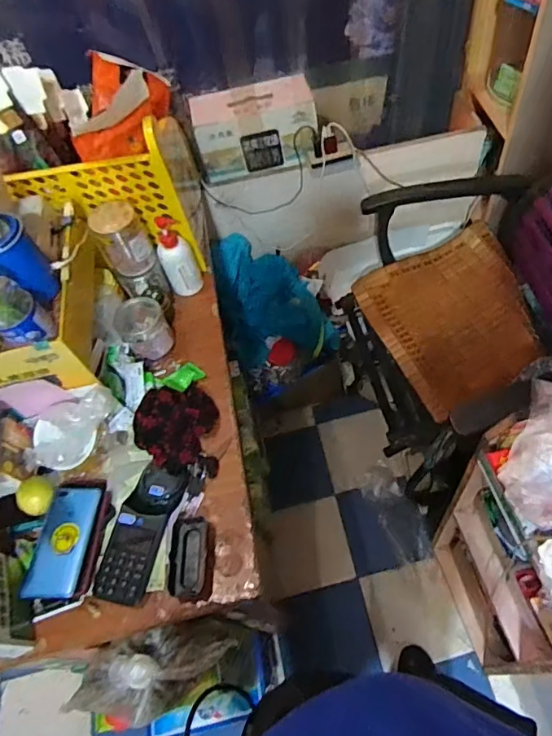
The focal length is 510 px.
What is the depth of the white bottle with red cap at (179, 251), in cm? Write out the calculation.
Endpoints: (158, 216), (193, 296)
Actual span ≈ 16.6 cm
Apparent span = √((193 - 158)² + (296 - 216)²) = 87 px
Distance from the camera = focal length · actual span / apparent span = 510 · 16.6 / 87 = 97.3 cm
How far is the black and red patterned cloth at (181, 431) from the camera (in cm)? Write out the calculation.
Endpoints: (172, 389), (172, 472)
Actual span ≈ 13.8 cm
Apparent span = 472 - 389 = 83 px
Distance from the camera = focal length · actual span / apparent span = 510 · 13.8 / 83 = 84.8 cm
